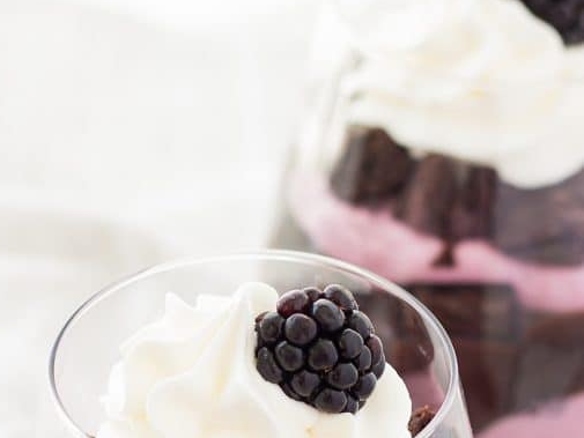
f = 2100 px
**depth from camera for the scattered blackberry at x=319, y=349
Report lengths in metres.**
0.369 m

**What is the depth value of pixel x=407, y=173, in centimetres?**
49.2 cm

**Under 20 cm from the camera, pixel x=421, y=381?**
no

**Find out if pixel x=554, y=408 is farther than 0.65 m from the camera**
no

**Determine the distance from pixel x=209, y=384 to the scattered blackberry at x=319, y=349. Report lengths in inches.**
0.9 in

